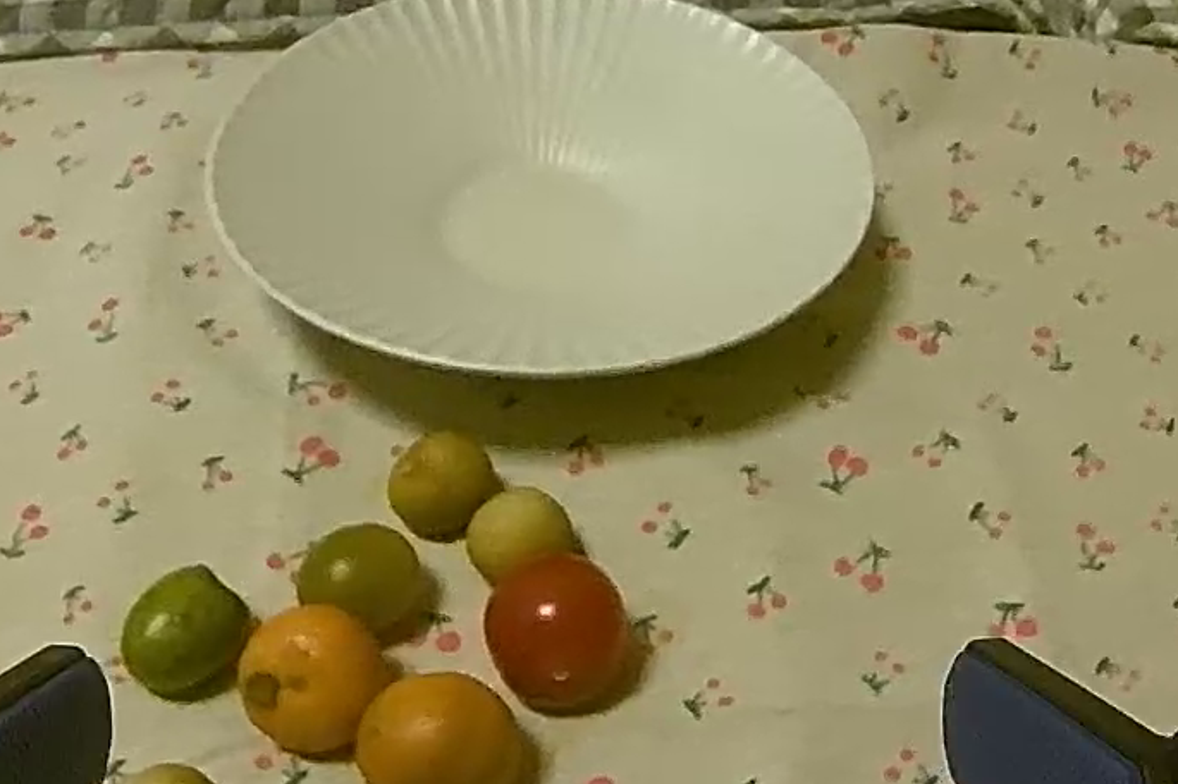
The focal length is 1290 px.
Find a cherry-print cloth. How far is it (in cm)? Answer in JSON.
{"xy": [1134, 403], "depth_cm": 38.1}
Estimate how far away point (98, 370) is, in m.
0.39
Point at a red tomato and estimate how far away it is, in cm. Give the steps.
Pixel: (561, 635)
Opposite edges: (525, 564), (595, 704)
Size in pixels = √((595 - 525)² + (704 - 564)²) = 157 px
Actual size ≈ 3.8 cm
Depth = focal length × actual size / size in pixels = 1290 × 3.8 / 157 = 31.2 cm
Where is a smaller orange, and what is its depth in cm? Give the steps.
Pixel: (313, 666)
Opposite edges: (250, 636), (364, 712)
Size in pixels = √((364 - 250)² + (712 - 636)²) = 137 px
Actual size ≈ 3.2 cm
Depth = focal length × actual size / size in pixels = 1290 × 3.2 / 137 = 30.1 cm
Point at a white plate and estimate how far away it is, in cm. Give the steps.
Pixel: (494, 177)
Opposite edges: (208, 179), (872, 179)
Size in pixels = 872 - 208 = 664 px
Actual size ≈ 21.2 cm
Depth = focal length × actual size / size in pixels = 1290 × 21.2 / 664 = 41.2 cm
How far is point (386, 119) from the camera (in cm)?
45.1
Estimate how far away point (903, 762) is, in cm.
29.4
